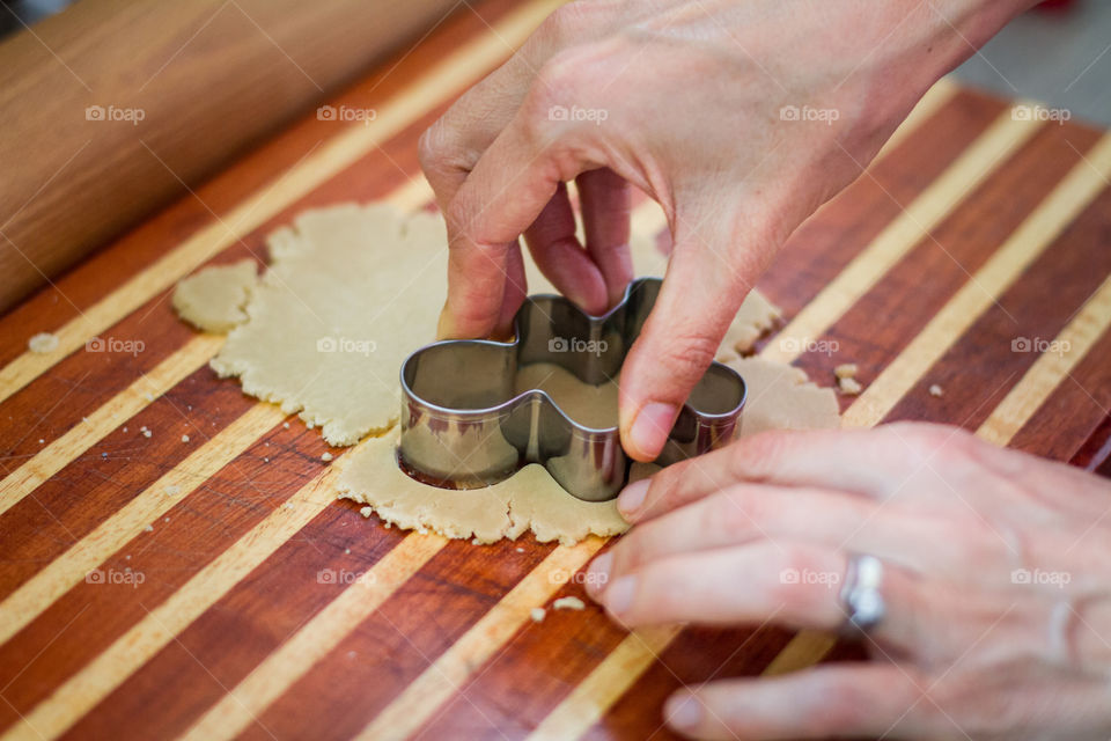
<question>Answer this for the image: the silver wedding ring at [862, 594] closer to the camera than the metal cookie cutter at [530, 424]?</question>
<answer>yes</answer>
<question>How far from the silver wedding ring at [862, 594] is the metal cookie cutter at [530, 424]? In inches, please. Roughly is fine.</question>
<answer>4 inches</answer>
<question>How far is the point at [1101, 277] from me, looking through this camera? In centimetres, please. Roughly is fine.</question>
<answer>48 centimetres</answer>
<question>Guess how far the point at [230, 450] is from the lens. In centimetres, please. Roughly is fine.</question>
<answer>41 centimetres</answer>
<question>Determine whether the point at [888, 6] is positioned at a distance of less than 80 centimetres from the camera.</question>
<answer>yes</answer>
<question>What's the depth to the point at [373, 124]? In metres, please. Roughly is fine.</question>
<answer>0.53 metres</answer>
